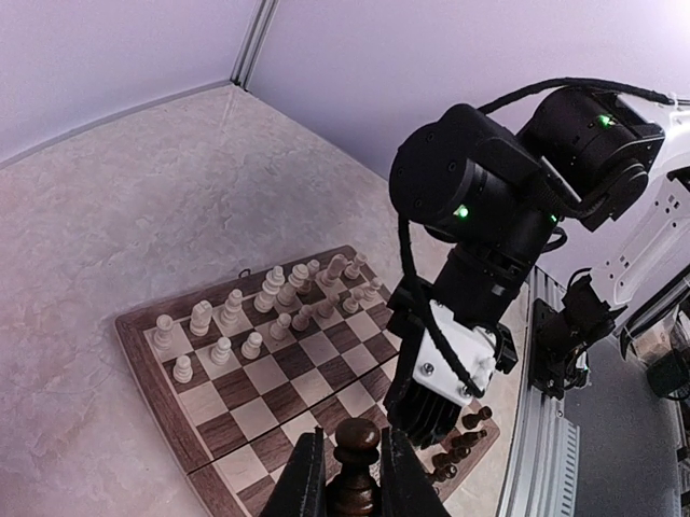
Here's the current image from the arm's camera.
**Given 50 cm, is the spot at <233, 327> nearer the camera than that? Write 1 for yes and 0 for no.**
1

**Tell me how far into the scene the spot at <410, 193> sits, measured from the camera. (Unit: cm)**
Looks like 19.3 cm.

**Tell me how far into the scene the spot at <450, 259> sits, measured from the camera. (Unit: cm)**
25.5 cm or so.

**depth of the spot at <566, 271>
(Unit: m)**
I'd say 0.705 m.

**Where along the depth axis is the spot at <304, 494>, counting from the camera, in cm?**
6.5 cm.

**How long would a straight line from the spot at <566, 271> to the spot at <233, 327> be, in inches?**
About 26.6 in, straight-line.

